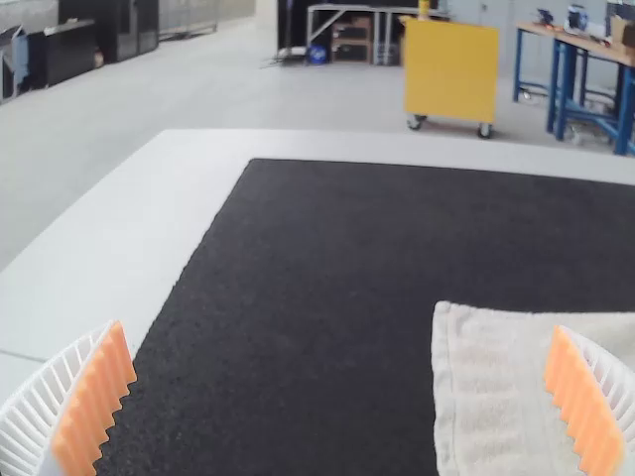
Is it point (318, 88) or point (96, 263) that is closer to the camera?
point (96, 263)

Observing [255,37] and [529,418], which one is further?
[255,37]

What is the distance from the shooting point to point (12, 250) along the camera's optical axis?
2.354 meters

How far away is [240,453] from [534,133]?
463.5 cm

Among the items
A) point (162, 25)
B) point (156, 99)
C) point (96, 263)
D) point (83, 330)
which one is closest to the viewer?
point (83, 330)

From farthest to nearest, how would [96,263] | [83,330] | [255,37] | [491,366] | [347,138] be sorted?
1. [255,37]
2. [347,138]
3. [96,263]
4. [83,330]
5. [491,366]

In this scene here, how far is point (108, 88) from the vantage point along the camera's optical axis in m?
5.997

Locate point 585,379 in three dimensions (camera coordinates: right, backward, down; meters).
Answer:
(0.052, -0.104, 0.028)

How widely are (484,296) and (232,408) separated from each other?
278 mm

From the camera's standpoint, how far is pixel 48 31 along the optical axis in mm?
5601

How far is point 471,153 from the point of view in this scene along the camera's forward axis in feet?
3.300

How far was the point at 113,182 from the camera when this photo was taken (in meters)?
0.828

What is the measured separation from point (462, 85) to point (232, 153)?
342.0 cm

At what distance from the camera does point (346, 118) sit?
4368mm

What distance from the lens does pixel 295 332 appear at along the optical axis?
47.0 centimetres

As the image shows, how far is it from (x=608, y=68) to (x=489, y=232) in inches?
260.88

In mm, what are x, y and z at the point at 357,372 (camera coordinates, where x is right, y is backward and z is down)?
(12, -423, 98)

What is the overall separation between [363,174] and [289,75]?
5.709 meters

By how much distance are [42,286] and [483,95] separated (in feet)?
12.948

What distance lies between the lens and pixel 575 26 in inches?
191.45

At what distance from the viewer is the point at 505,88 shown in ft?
20.415

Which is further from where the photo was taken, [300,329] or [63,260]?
[63,260]

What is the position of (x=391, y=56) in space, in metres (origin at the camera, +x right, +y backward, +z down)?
(0.668, -7.033, -2.607)
